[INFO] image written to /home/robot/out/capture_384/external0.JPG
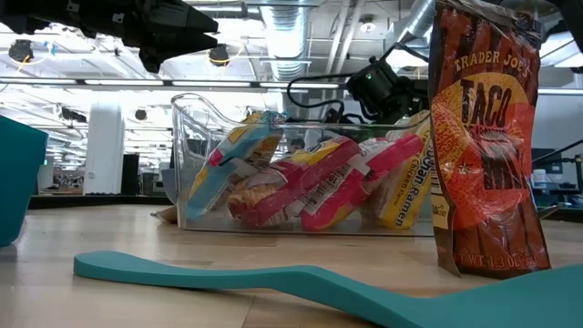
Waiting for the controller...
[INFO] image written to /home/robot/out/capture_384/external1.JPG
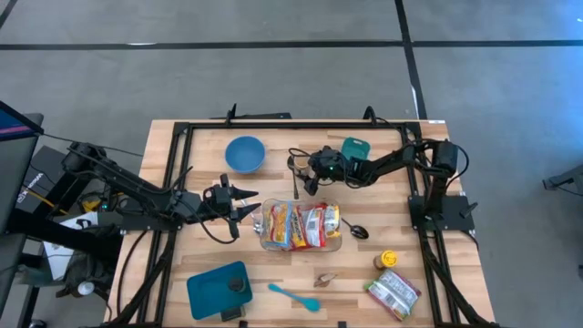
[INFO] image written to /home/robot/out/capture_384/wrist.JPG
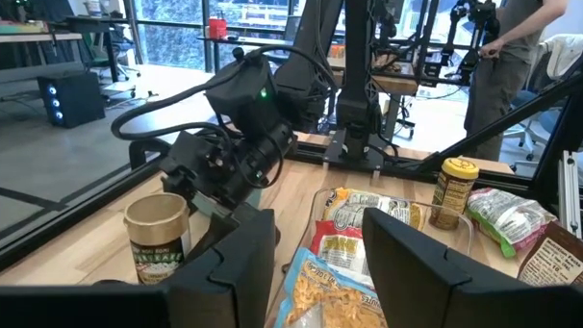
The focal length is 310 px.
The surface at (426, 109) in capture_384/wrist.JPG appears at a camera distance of 163.4 in.
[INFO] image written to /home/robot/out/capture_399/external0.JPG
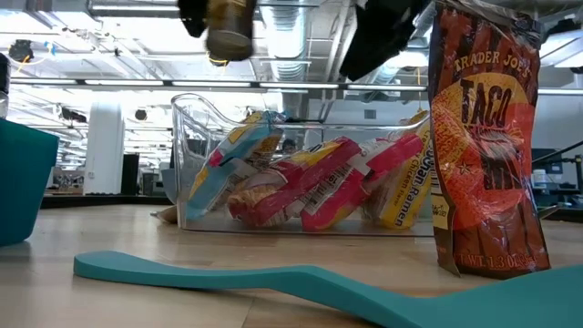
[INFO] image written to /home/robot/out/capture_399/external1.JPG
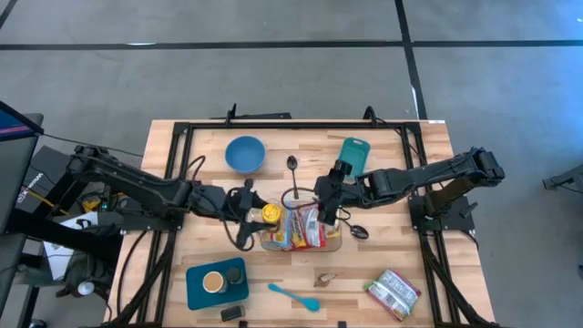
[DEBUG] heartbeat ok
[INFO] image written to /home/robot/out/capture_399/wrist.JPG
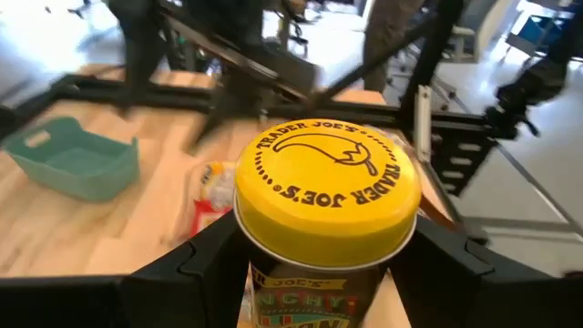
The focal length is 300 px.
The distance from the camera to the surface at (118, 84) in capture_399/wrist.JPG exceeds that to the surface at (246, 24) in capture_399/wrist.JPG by 16.9 in.
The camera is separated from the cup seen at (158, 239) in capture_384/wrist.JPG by 10.4 in.
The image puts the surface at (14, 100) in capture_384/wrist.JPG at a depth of 131.7 in.
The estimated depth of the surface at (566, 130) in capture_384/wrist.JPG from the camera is 20.7 in.
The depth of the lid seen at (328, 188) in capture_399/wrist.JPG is 2.7 in.
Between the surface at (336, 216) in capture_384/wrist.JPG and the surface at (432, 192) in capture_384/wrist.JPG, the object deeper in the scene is the surface at (432, 192) in capture_384/wrist.JPG.
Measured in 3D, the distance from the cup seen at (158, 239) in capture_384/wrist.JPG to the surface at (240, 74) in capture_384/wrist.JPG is 7.1 in.
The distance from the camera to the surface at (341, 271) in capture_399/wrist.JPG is 2.7 in.
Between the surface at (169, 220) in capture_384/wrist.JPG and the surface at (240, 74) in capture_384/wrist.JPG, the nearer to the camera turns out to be the surface at (169, 220) in capture_384/wrist.JPG.
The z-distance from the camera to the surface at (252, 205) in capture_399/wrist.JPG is 2.7 in.
